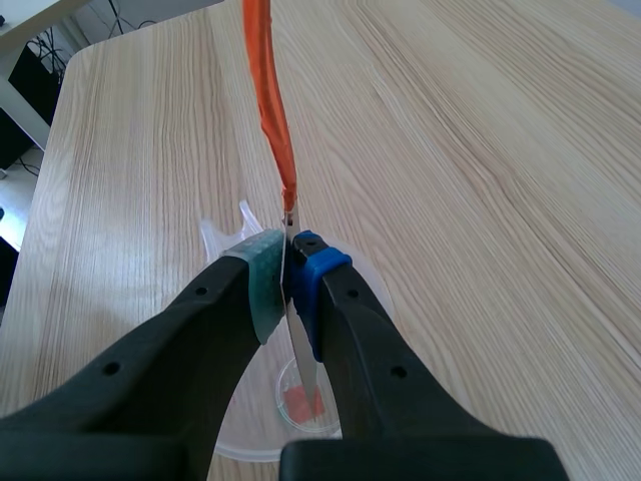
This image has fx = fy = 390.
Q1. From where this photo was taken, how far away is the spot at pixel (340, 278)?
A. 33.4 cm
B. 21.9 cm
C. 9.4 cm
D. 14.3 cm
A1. C. 9.4 cm

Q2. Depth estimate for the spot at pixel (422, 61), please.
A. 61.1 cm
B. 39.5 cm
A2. B. 39.5 cm

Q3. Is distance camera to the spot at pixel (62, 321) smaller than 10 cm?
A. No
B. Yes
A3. A. No

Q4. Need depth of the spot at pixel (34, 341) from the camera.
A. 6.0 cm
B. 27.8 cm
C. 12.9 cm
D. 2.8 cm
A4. B. 27.8 cm

